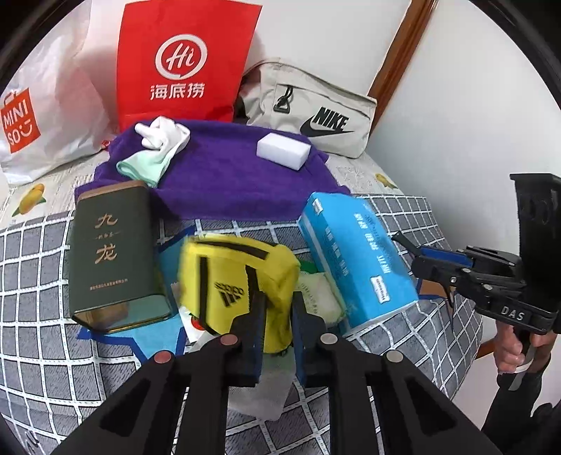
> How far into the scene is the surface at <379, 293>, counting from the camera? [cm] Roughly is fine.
18 cm.
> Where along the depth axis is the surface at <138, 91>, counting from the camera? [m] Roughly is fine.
0.24 m.
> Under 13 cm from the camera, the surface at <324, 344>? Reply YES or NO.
YES.
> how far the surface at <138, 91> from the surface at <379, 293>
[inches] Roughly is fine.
18 in.
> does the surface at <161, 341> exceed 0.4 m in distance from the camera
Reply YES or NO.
NO.
